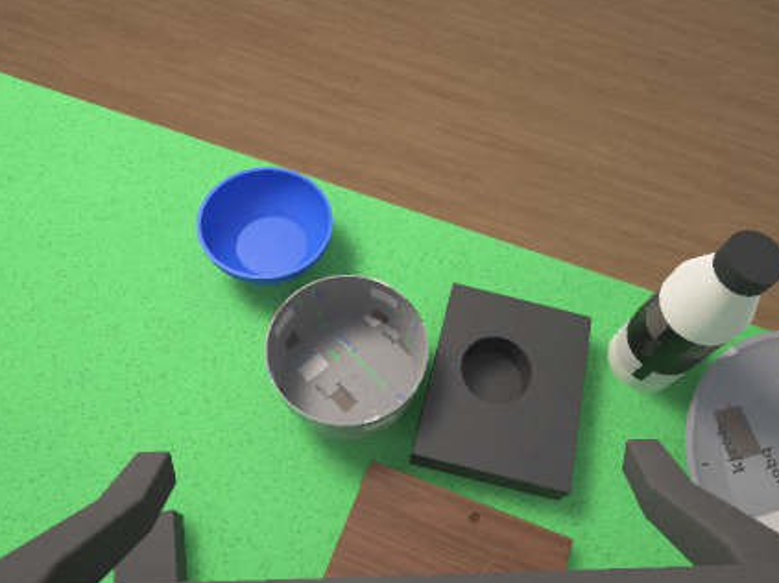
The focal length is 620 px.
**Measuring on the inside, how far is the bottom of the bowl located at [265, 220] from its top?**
roughly 1.2 inches

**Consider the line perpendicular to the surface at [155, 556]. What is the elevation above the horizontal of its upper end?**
roughly 90°

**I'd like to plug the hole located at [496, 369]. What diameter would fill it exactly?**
roughly 1.7 inches

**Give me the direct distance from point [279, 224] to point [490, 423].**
roughly 7.8 inches

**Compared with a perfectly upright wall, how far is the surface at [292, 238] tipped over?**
roughly 90°

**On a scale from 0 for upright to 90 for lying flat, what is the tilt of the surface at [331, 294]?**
roughly 4°

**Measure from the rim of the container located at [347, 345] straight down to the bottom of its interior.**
roughly 1.7 inches

